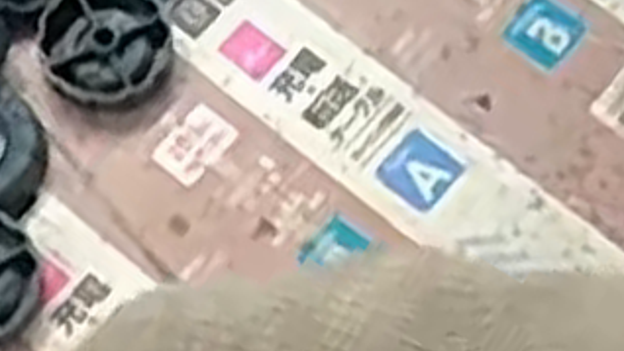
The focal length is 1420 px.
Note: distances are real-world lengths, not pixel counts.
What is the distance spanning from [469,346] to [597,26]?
19.8 cm

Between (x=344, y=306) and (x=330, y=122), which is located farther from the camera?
(x=330, y=122)

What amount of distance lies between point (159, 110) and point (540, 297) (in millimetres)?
180

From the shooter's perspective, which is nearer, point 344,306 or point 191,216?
point 344,306

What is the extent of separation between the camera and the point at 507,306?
0.877 ft

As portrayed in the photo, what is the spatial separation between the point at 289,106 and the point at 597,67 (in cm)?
9.3

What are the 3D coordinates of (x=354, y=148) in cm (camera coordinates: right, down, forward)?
(1.2, -0.8, 42.2)

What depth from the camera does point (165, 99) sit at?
421 millimetres

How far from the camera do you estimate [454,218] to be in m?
0.415

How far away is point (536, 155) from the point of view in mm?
423

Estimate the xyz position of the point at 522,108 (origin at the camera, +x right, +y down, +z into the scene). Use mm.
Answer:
(62, -20, 428)

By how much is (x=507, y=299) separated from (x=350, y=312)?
0.097 ft

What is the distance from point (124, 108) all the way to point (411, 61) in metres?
0.088

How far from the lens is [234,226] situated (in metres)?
0.412

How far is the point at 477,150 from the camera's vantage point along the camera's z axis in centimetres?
42.3

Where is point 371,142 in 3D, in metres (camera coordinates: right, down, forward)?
(0.018, -0.010, 0.423)

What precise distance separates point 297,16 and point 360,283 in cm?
17.9

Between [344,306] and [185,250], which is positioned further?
[185,250]

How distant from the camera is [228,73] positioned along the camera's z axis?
42.7 cm

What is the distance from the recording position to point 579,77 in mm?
431

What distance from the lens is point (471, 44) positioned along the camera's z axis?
0.437 m
